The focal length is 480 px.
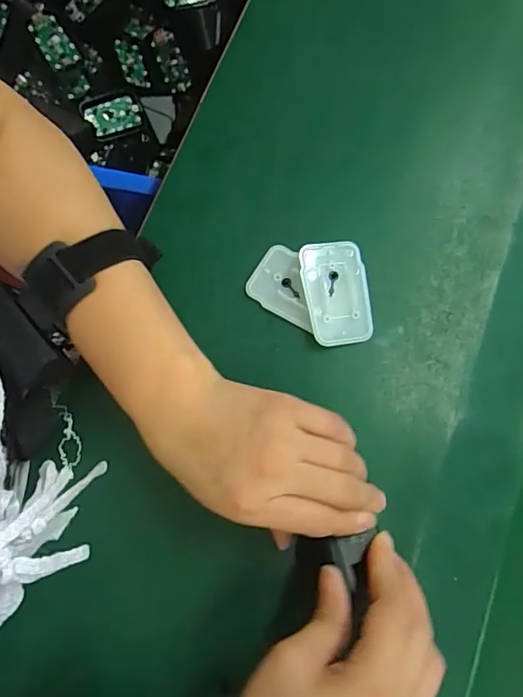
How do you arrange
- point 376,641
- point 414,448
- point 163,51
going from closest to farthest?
point 376,641 < point 414,448 < point 163,51

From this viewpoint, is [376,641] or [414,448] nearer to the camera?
[376,641]

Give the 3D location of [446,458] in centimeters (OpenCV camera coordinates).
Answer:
(11.8, 7.0, 30.9)

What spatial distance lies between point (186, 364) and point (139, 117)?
394mm

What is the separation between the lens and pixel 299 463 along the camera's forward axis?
0.819 feet

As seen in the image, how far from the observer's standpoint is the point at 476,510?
0.993ft

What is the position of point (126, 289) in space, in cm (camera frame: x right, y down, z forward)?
(-7.7, -3.4, 27.6)

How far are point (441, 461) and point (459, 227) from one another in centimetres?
16.4

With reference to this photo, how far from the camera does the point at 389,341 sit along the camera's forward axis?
12.82 inches

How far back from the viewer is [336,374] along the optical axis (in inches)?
12.67

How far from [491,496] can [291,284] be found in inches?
7.36

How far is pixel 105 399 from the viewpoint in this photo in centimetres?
30.0

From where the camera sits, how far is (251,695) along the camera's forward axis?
0.216m

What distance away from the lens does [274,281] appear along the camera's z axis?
0.333 meters

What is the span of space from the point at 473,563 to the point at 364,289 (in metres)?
0.185

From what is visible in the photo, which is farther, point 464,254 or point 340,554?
point 464,254

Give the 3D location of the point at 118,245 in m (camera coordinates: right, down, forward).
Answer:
(-0.084, -0.061, 0.285)

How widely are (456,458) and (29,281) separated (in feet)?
0.920

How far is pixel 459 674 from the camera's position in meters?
0.295

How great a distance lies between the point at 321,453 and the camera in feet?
0.844

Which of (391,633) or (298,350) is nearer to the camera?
(391,633)

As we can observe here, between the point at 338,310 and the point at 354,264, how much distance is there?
0.034 metres

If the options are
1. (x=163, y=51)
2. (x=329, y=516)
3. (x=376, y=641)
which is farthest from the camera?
(x=163, y=51)
